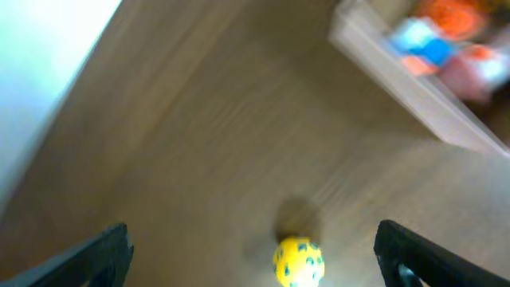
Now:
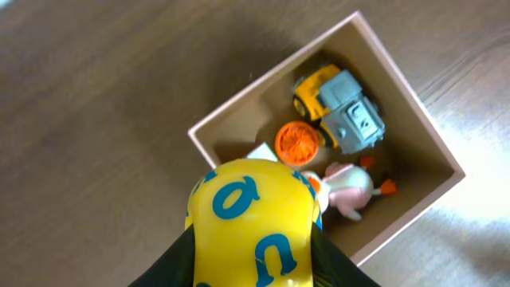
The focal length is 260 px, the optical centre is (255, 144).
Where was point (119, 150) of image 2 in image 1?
[260, 64]
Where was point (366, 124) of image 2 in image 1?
out of view
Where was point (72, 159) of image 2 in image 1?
[222, 79]
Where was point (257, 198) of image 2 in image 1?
moved
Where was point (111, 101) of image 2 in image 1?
[247, 19]
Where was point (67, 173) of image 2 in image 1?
[220, 92]
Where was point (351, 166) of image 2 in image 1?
out of view
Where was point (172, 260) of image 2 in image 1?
on the gripper
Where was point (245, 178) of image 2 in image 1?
moved
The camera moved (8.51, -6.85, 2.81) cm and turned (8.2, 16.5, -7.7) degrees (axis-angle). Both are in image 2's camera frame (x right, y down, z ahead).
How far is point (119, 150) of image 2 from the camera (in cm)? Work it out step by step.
Match in image 1: (260, 64)
Lens distortion: small
Corrected for the turn = (260, 64) rotated by (-8.2, -16.5, 7.7) degrees = (193, 98)
Parallax in x = 193 - 119 = 74 px
Pixels from centre = 193 - 255 = -62 px
Depth = (focal length × move right - pixels from centre × move ahead) / parallax = (260 × 8.51 - (-62) × 2.81) / 74 = (2212.6 - (-174.22)) / 74 = 2386.82 / 74 = 32.3 cm
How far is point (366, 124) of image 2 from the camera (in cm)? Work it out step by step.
Match in image 1: out of view, so can't triangulate
Estimated depth ≈ 26.4 cm
